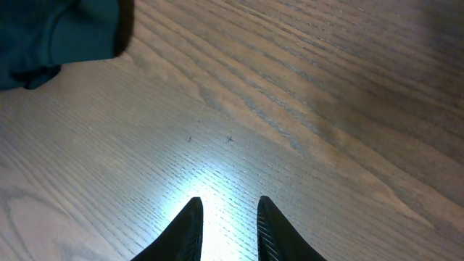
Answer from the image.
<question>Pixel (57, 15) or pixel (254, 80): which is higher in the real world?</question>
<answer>pixel (57, 15)</answer>
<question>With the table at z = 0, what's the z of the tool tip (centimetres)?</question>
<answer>around 10.9 cm</answer>
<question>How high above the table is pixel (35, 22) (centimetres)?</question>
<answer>around 2.0 cm</answer>
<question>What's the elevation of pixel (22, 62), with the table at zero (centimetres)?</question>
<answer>around 1.7 cm</answer>
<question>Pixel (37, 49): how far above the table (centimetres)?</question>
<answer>around 1.8 cm</answer>
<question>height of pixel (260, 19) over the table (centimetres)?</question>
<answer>around 0.0 cm</answer>
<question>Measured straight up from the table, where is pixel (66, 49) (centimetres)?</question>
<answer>around 1.8 cm</answer>
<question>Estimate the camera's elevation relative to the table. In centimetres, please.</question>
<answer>around 20.1 cm</answer>
